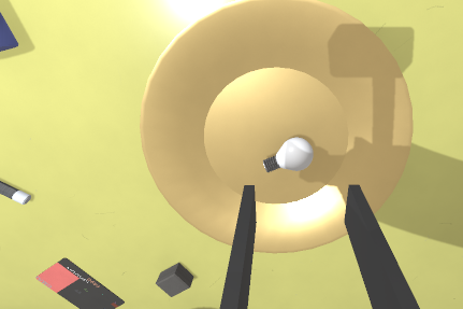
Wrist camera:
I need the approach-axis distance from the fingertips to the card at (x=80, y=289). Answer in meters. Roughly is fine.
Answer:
0.10
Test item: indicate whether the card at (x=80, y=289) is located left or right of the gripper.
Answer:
left
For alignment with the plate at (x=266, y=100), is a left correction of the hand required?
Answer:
Yes
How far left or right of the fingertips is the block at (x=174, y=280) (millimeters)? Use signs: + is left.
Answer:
118
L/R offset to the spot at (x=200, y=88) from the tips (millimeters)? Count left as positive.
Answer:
71
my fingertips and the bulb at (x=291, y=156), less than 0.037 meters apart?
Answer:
No
